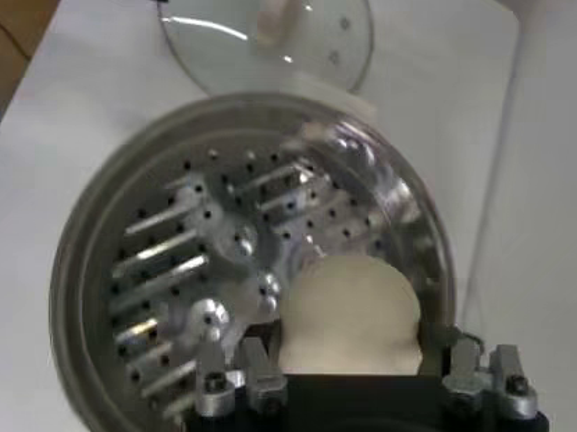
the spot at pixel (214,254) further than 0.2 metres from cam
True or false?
true
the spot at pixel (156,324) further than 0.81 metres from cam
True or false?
false
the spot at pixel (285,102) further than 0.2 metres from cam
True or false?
true
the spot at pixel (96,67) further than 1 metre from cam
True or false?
false
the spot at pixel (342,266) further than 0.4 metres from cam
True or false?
false
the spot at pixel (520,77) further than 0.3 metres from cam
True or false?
true
